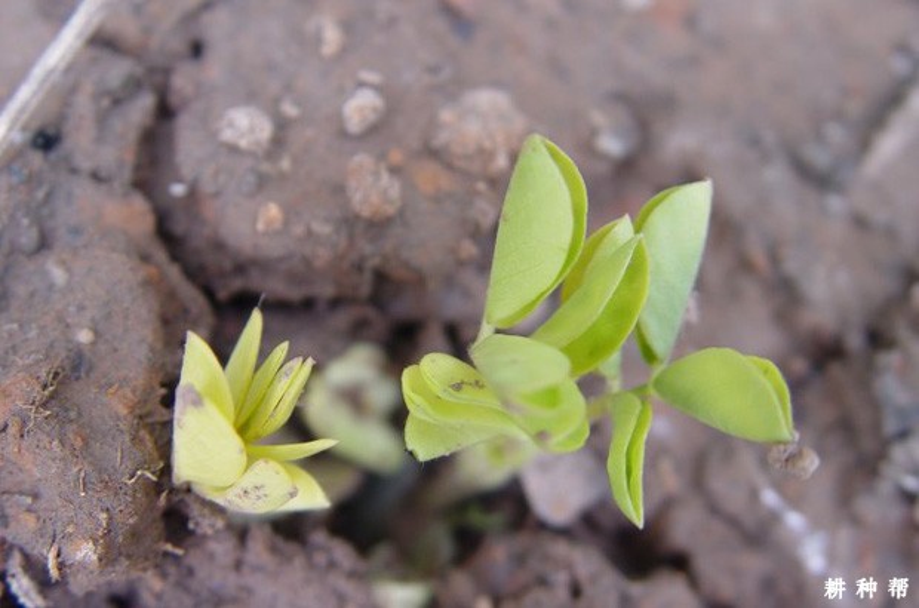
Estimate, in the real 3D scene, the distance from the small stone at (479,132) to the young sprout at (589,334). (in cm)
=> 3.9 cm
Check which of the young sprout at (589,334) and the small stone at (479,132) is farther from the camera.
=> the small stone
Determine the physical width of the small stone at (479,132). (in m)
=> 0.010 m
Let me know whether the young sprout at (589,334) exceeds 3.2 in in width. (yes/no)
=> no
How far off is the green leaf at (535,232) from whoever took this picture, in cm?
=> 12.8 cm
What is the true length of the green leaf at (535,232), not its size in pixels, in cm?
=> 1.7 cm
